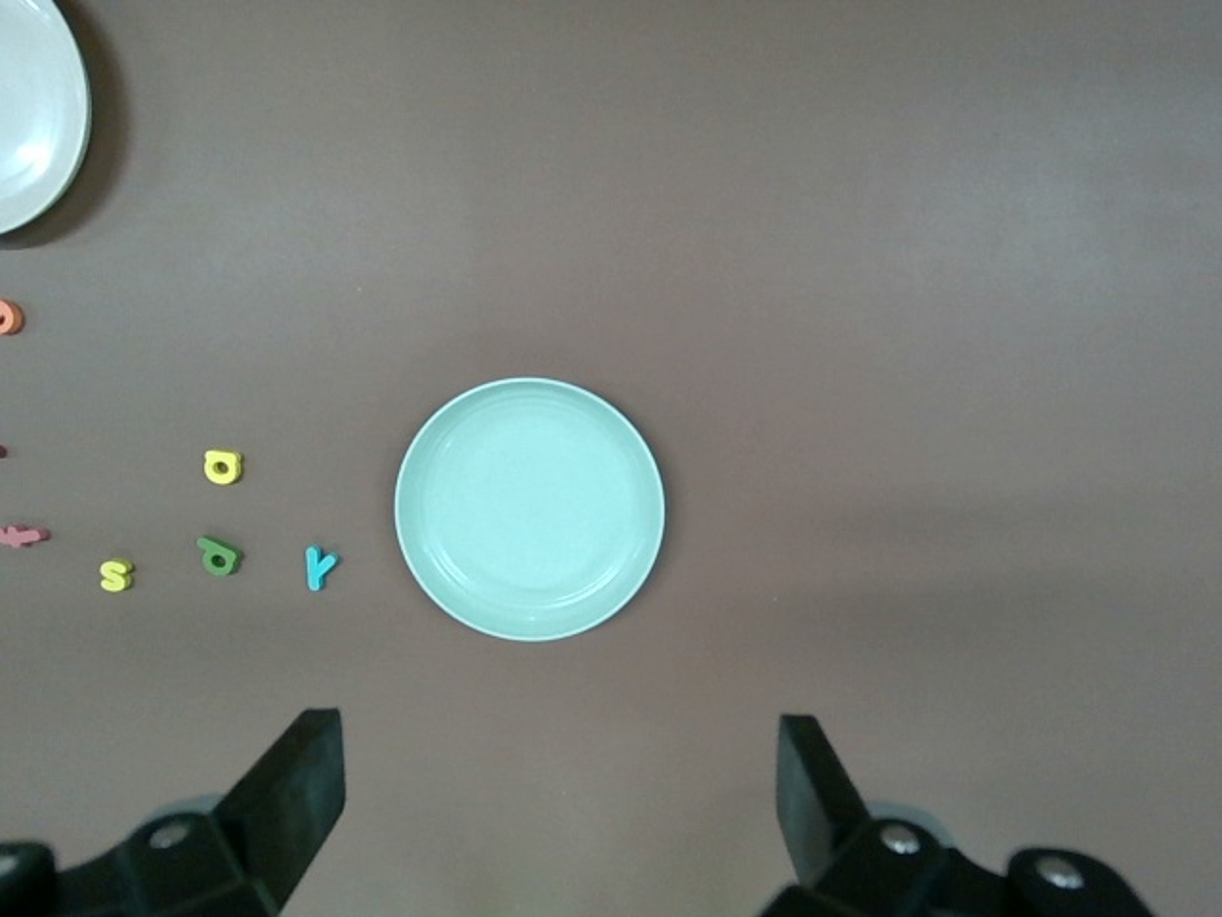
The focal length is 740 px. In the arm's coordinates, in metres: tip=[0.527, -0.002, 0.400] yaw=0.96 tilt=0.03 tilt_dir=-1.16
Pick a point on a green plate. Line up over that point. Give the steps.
Green plate: at (531, 511)
Going straight down, the gripper lands at: (603, 467)
Offset right in the image: about -0.056 m
Offset up in the image: about -0.034 m
Image right, in the arm's axes = (cos(yaw), sin(yaw)) = (cos(0.96), sin(0.96)) = (0.574, 0.819)
Image up, in the arm's axes = (-sin(yaw), cos(yaw)) = (-0.819, 0.574)
Move = offset right * image right + offset up * image up = -0.056 * (0.574, 0.819) + (-0.034) * (-0.819, 0.574) = (-0.004, -0.065) m
New position = tip + move = (0.527, -0.002) + (-0.004, -0.065) = (0.523, -0.067) m
Distance to move = sqrt((-0.004)^2 + (-0.065)^2) = 0.065 m
Lined up already (within 0.02 m)? 0.065 >= 0.02, so no
